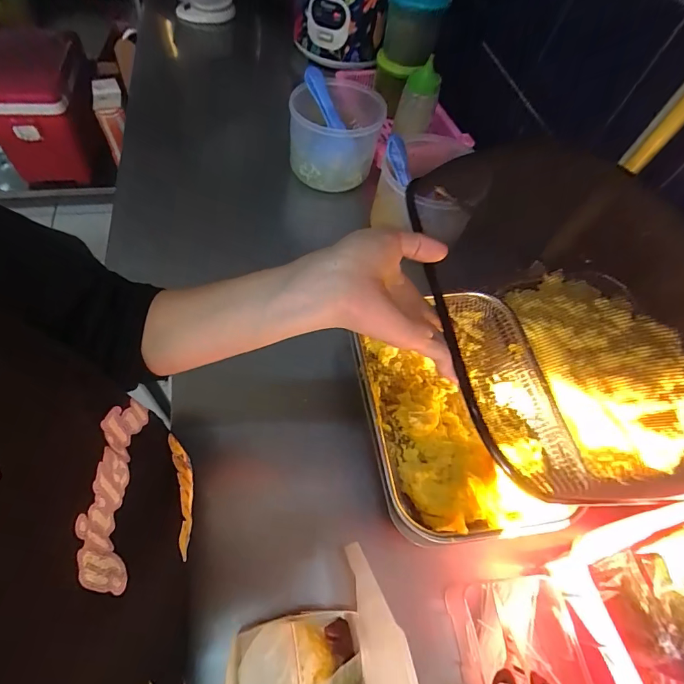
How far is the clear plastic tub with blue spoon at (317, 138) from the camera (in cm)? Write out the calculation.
Edges: (320, 70), (320, 191)
Physical span across the view ≈ 22.3 cm
Apparent span = 191 − 70 = 121 px
Focal length ≈ 400 px
Depth = focal length × physical span ÷ apparent span = 400 × 22.3 ÷ 121 = 73.7 cm
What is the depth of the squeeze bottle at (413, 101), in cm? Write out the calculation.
Edges: (433, 54), (405, 138)
Physical span across the view ≈ 16.7 cm
Apparent span = √((433 − 405)² + (138 − 54)²) = 89 px
Depth = focal length × physical span ÷ apparent span = 400 × 16.7 ÷ 89 = 75.1 cm
